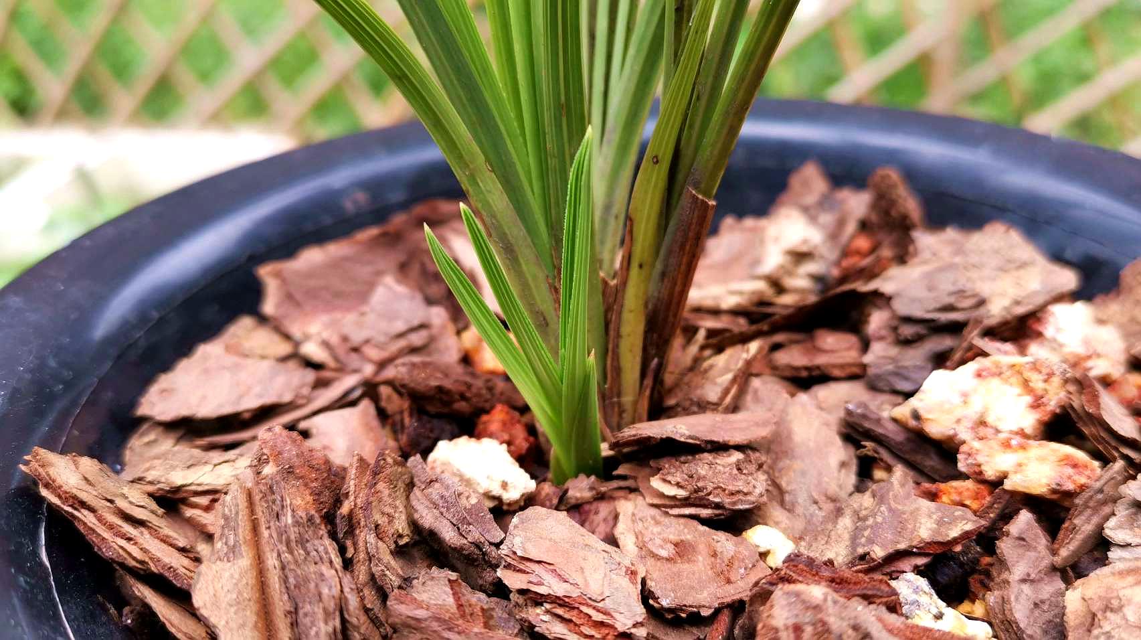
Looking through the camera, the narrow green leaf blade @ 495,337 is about 19.7 cm away.
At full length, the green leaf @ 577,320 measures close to 6.5 cm.
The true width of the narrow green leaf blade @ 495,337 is 0.5 cm.
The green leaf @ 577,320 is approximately 0.7 cm in width.
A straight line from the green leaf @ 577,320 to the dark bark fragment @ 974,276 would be 12.2 cm long.
